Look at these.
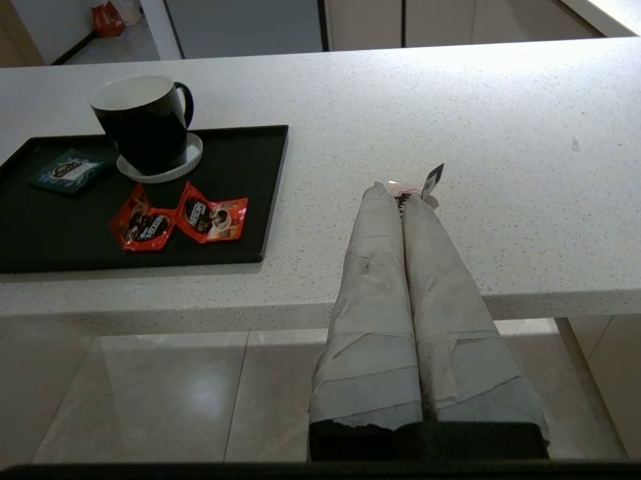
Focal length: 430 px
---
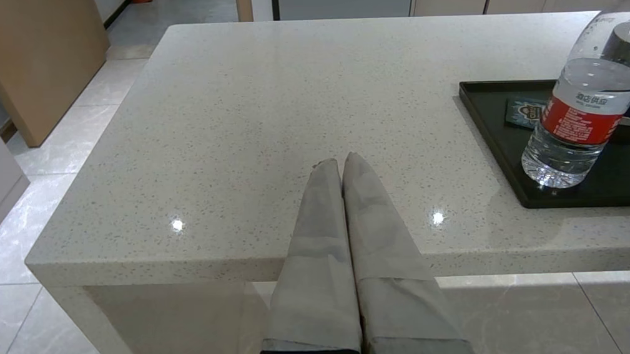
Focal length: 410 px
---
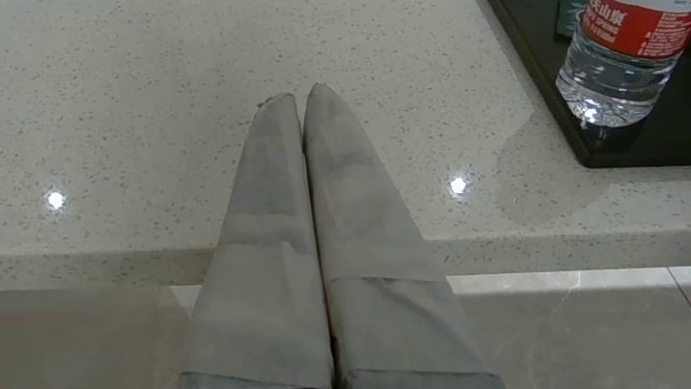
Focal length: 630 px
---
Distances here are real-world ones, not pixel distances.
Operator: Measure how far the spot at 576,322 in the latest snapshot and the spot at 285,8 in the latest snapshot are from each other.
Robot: I'd say 103.8 cm.
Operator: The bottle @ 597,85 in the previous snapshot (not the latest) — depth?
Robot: About 36.0 cm from the camera.
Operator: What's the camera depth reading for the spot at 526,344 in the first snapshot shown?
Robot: Close to 125.8 cm.
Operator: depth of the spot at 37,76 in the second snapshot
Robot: It's roughly 198.1 cm from the lens.
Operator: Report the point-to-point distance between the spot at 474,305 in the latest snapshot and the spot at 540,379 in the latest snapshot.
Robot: ~18.1 cm
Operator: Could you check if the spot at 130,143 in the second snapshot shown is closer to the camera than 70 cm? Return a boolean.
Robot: True
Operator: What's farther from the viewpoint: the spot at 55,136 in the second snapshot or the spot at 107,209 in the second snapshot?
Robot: The spot at 55,136 in the second snapshot is further.
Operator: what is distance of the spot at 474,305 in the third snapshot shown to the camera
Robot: The spot at 474,305 in the third snapshot shown sits about 135.9 cm away.
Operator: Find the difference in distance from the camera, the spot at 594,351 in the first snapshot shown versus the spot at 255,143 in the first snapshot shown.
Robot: 52.2 cm, approximately.
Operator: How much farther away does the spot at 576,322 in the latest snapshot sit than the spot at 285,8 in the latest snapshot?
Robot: Close to 79.3 cm.
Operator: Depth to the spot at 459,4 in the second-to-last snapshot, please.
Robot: Its depth is about 197.5 cm.
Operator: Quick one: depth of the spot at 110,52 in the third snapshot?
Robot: It's roughly 50.1 cm from the lens.
